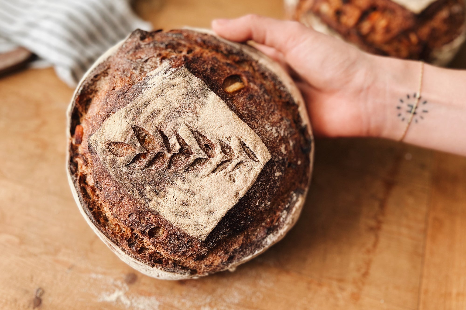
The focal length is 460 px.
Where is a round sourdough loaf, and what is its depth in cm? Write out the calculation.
Pixel: (187, 152)
Endpoints: (105, 53), (268, 247)
Apparent size = sqrt((268 - 105)**2 + (247 - 53)**2) = 253 px
Physical size ~ 16.9 cm
Depth = focal length * physical size / apparent size = 460 * 16.9 / 253 = 30.7 cm
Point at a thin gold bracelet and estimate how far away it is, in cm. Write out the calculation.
Pixel: (416, 102)
Endpoints: (401, 140), (423, 63)
Apparent size = sqrt((423 - 401)**2 + (140 - 63)**2) = 80 px
Physical size ~ 6.5 cm
Depth = focal length * physical size / apparent size = 460 * 6.5 / 80 = 37.4 cm
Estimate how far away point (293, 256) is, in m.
0.38
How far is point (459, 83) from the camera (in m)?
0.36
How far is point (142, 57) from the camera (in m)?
0.32
